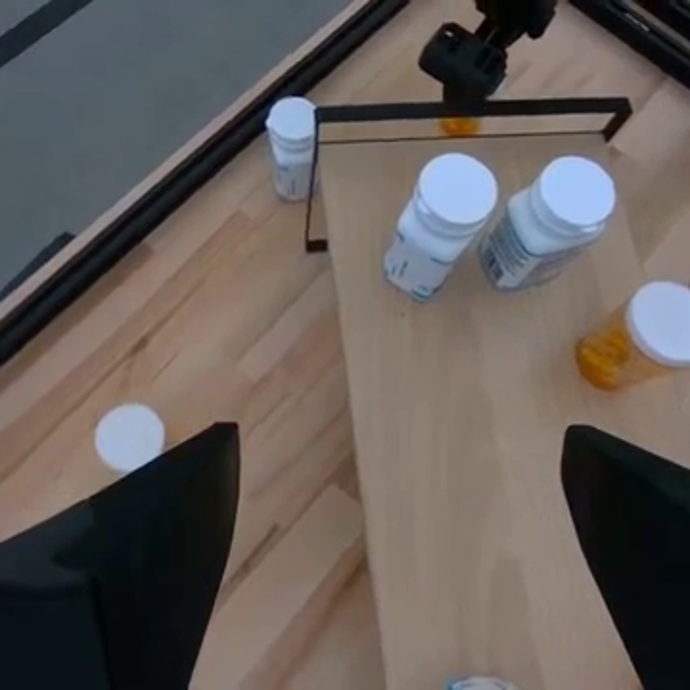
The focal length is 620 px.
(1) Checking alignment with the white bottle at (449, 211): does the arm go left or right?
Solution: right
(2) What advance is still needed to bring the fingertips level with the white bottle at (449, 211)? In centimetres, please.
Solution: 20.5
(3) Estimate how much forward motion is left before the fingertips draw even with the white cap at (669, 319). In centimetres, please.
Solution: 19.8
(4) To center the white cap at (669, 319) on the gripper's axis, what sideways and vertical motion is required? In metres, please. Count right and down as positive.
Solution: (+0.144, +0.034)
